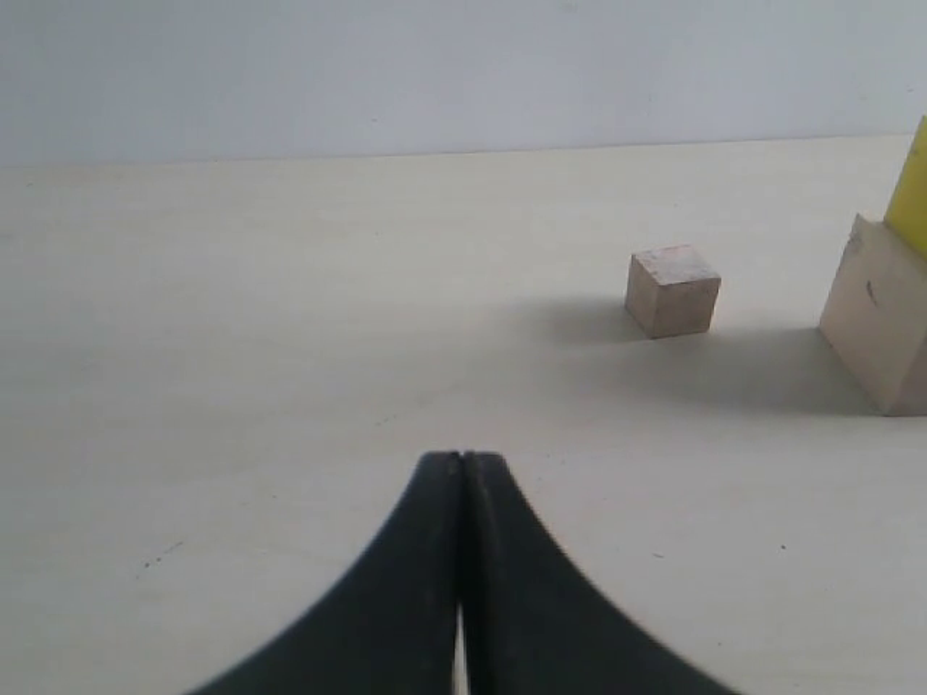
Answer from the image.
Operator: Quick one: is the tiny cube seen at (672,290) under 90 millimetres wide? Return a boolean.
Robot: True
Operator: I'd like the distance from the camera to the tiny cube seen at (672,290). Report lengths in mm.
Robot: 417 millimetres.
